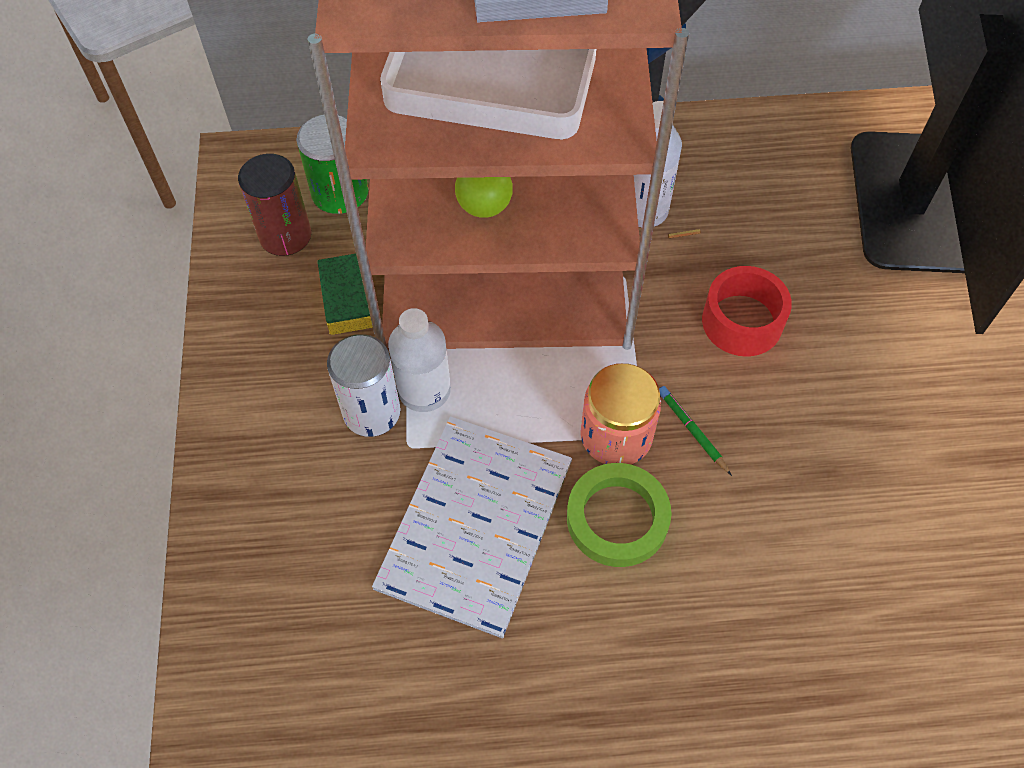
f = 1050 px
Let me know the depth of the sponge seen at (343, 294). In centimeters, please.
About 124.9 centimeters.
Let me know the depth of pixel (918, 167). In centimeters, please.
Roughly 128.6 centimeters from the viewpoint.
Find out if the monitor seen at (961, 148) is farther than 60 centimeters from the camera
yes
